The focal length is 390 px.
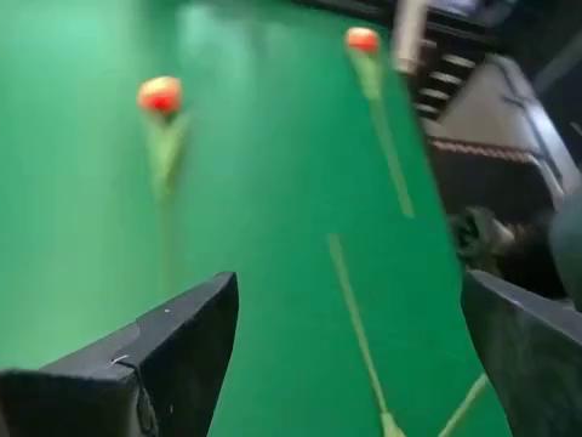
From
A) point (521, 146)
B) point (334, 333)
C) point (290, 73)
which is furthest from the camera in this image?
point (521, 146)

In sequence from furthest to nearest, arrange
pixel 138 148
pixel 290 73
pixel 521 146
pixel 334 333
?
pixel 521 146, pixel 290 73, pixel 138 148, pixel 334 333

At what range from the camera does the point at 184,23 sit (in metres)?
0.540

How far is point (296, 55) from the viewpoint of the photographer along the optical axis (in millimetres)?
572

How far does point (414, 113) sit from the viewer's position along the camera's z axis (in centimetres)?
58.1

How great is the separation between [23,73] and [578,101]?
252.8cm

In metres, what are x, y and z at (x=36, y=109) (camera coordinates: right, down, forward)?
(-0.259, -0.111, 0.415)

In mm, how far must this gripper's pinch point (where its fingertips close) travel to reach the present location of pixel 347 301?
297

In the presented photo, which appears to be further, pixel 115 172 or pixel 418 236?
pixel 418 236

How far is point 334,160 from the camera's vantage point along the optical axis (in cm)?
48.8

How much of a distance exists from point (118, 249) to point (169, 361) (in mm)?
325

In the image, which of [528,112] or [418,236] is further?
[528,112]

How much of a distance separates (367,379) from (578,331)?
32.3 cm

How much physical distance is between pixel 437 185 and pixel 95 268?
1.353 feet

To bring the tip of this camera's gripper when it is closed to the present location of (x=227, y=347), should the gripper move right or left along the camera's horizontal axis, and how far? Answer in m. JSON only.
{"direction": "left", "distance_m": 0.032}

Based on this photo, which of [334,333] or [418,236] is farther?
[418,236]

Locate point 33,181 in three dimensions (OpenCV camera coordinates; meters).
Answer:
(-0.238, -0.034, 0.376)

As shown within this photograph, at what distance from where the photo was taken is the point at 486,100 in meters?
2.239

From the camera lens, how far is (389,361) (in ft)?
1.229

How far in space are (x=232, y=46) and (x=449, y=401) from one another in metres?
0.505

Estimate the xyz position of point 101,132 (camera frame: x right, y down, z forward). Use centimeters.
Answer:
(-19.7, -8.9, 42.0)

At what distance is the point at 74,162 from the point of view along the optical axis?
15.62 inches

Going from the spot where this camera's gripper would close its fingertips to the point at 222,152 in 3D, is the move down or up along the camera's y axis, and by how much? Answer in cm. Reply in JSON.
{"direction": "up", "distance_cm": 9.4}

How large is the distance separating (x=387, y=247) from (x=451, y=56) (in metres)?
0.495

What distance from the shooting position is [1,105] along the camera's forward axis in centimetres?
40.7

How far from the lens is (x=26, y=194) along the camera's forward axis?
36.8 centimetres

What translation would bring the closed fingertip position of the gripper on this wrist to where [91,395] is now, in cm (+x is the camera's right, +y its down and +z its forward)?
(-4.2, 0.2, -5.8)
